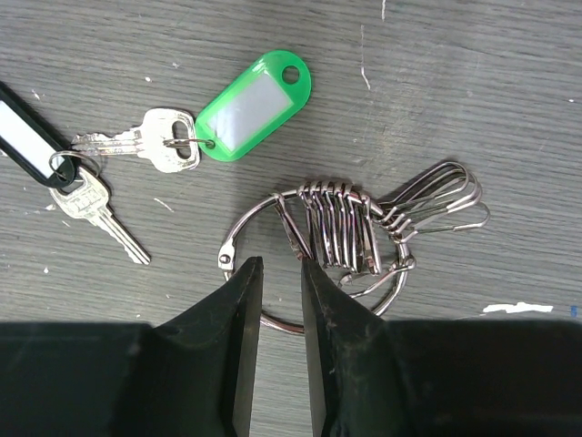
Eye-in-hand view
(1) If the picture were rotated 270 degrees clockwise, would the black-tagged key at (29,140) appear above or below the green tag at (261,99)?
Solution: below
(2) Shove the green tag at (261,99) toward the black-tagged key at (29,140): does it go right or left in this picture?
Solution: left
